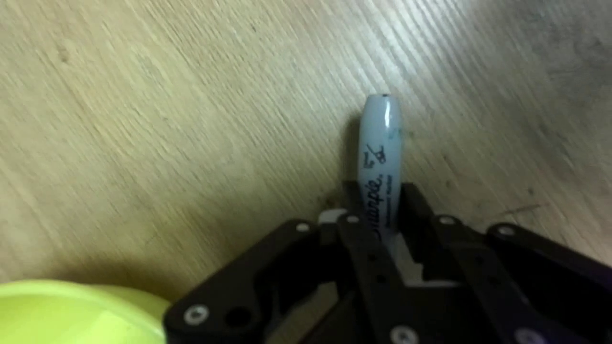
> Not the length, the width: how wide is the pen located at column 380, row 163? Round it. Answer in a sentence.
The width of the pen located at column 380, row 163 is 2 cm.
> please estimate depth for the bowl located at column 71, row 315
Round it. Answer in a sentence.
The bowl located at column 71, row 315 lies at roughly 21 cm from the camera.
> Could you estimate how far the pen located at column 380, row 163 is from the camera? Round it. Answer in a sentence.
The distance from the camera to the pen located at column 380, row 163 is 15 cm.
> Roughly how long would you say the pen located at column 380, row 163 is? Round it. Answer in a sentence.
Measured along its longest side, the pen located at column 380, row 163 is about 6 cm.
